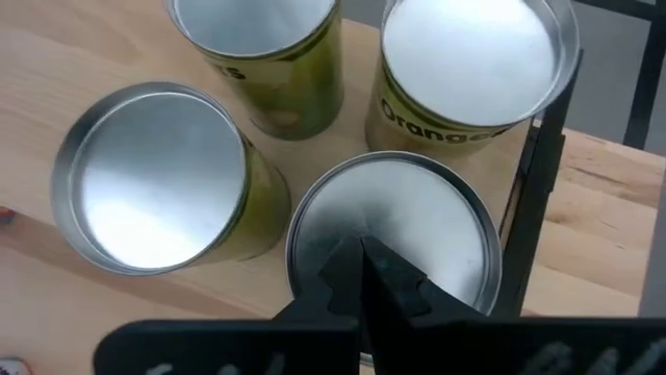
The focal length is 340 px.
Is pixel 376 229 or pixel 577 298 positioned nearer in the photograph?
pixel 376 229

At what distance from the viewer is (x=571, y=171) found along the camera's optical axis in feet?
1.16

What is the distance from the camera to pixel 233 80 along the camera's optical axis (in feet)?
0.49

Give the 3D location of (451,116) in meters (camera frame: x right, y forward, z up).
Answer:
(0.041, 0.116, 0.025)

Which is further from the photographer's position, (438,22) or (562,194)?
(562,194)

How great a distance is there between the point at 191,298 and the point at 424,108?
32.5cm

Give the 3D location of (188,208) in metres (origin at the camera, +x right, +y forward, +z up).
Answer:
(-0.048, 0.114, -0.007)

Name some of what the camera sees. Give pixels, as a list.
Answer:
- dark thin bar [531, 198]

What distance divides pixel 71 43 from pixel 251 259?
204 mm

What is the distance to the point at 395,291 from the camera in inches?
2.72

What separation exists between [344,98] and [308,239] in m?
0.12

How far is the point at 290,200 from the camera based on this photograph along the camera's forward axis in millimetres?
209

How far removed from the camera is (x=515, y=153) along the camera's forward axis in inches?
8.48

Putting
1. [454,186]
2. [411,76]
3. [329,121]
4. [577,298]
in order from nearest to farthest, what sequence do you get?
[411,76]
[454,186]
[329,121]
[577,298]

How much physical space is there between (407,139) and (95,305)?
37.6 cm

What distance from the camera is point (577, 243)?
1.120 ft

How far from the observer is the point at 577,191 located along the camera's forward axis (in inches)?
13.75

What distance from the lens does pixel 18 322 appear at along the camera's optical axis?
0.35 metres
